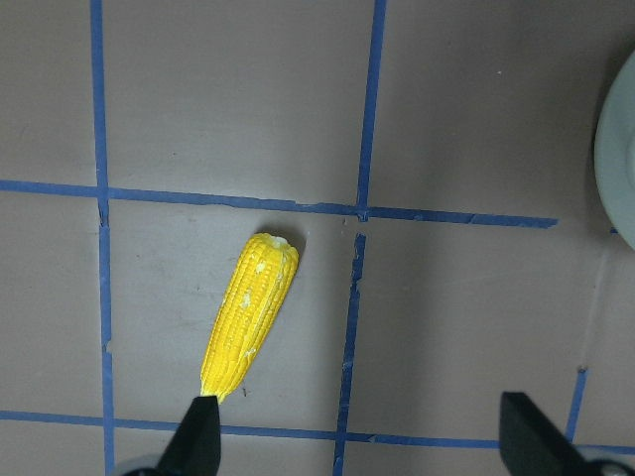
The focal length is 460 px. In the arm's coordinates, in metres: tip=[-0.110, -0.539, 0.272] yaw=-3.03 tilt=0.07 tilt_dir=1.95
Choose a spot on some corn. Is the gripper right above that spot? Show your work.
Corn: pixel (268, 262)
Spot straight below the gripper: (330, 248)
Offset right in the picture ≈ -0.054 m
Offset up in the picture ≈ -0.001 m
Picture right, in the arm's axes = (cos(yaw), sin(yaw)) = (cos(-3.03), sin(-3.03)) = (-0.994, -0.111)
Picture up, in the arm's axes = (-sin(yaw), cos(yaw)) = (0.111, -0.994)
Move = offset right * picture right + offset up * picture up = -0.054 * (-0.994, -0.111) + (-0.001) * (0.111, -0.994) = (0.054, 0.007) m
Target = tip + move = (-0.110, -0.539) + (0.054, 0.007) = (-0.056, -0.532) m
Length of the move = sqrt(0.054^2 + 0.007^2) = 0.054 m
Lined up (within 0.02 m)? 0.054 >= 0.02, so no
